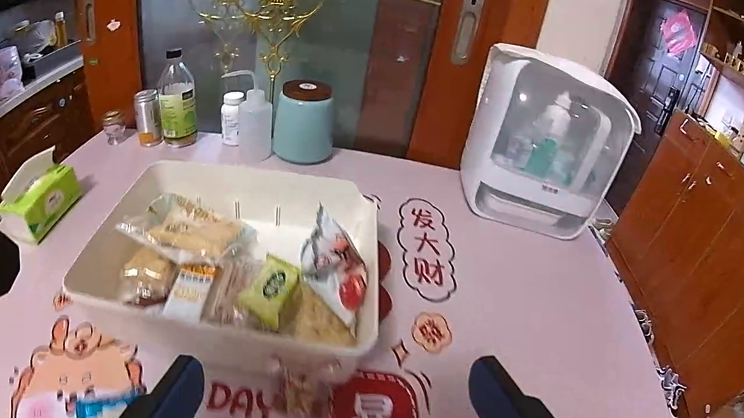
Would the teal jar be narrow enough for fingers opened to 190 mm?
Yes
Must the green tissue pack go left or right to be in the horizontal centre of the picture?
Right
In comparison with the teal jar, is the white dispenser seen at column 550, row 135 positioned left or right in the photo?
Right
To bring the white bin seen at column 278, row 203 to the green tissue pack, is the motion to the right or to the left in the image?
Left
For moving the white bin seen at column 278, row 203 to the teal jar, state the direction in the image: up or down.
Up
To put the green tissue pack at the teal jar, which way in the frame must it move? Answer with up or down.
Up
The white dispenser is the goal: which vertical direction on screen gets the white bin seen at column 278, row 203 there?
Up
